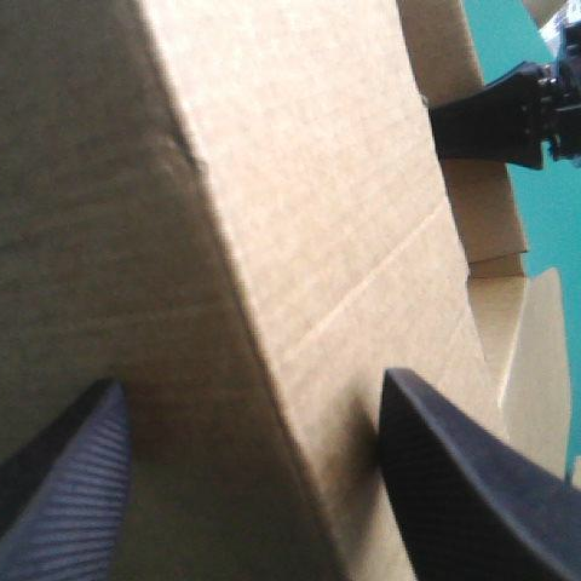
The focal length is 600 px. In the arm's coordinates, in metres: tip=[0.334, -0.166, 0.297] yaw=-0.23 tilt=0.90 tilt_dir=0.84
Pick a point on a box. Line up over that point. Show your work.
Box: at (288, 182)
Spot straight below the gripper: (254, 417)
Error right in the image ≈ -0.004 m
Error up in the image ≈ 0.041 m
Image right, in the arm's axes = (cos(yaw), sin(yaw)) = (cos(-0.23), sin(-0.23)) = (0.974, -0.228)
Image up, in the arm's axes = (-sin(yaw), cos(yaw)) = (0.228, 0.974)
Move = error right * image right + error up * image up = -0.004 * (0.974, -0.228) + 0.041 * (0.228, 0.974) = (0.005, 0.041) m
Goal = tip + move = (0.334, -0.166) + (0.005, 0.041) = (0.339, -0.125) m
Distance to move = sqrt(0.005^2 + 0.041^2) = 0.041 m
Lined up to begin with (within 0.02 m)? 0.041 >= 0.02, so no
